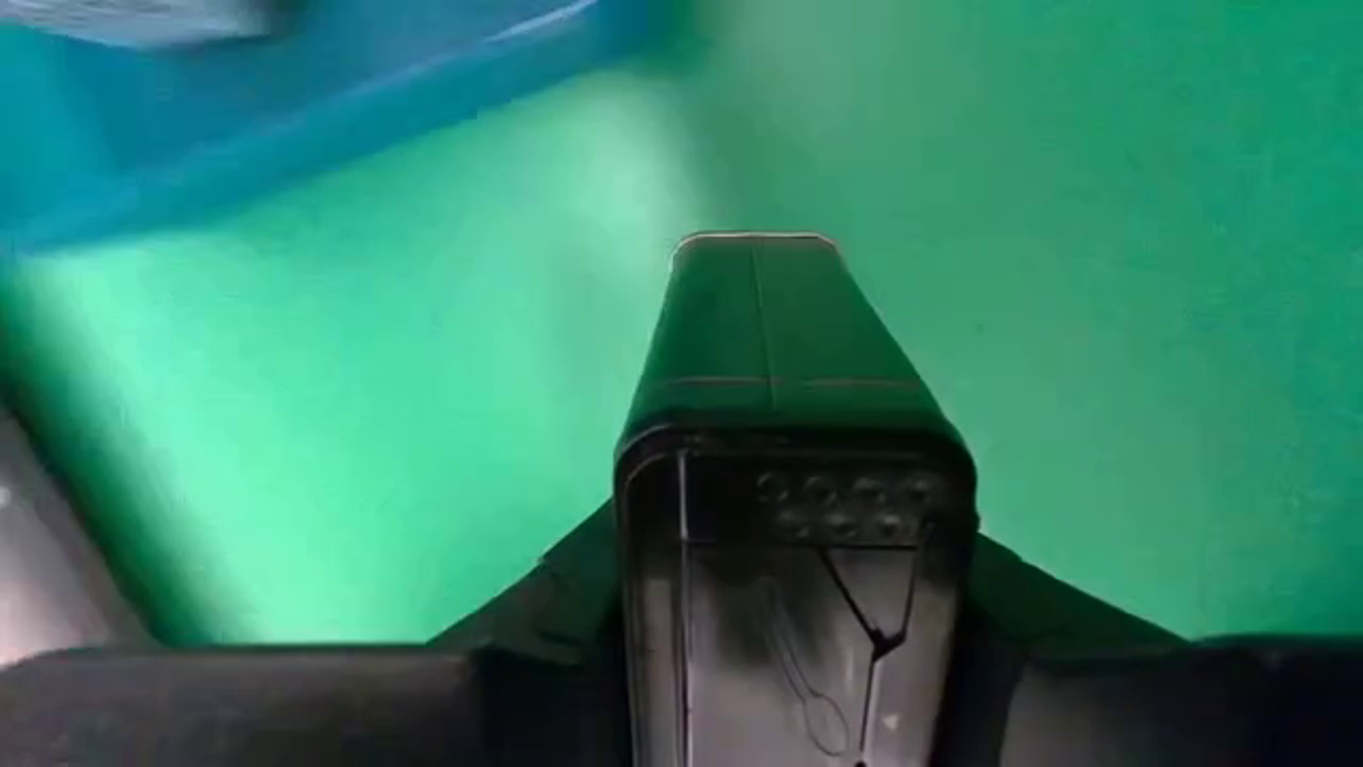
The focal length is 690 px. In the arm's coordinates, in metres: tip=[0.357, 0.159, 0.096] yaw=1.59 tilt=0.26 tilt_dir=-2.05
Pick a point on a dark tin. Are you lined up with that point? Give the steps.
Dark tin: pixel (793, 405)
Spot straight below the gripper: (751, 509)
Offset right in the image ≈ 0.009 m
Offset up in the image ≈ 0.028 m
Image right, in the arm's axes = (cos(yaw), sin(yaw)) = (cos(1.59), sin(1.59)) = (-0.019, 1.000)
Image up, in the arm's axes = (-sin(yaw), cos(yaw)) = (-1.000, -0.019)
Move = offset right * image right + offset up * image up = 0.009 * (-0.019, 1.000) + 0.028 * (-1.000, -0.019) = (-0.028, 0.008) m
New position = tip + move = (0.357, 0.159) + (-0.028, 0.008) = (0.329, 0.167) m
Length of the move = sqrt((-0.028)^2 + 0.008^2) = 0.029 m
Lined up (within 0.02 m)? 0.029 >= 0.02, so no
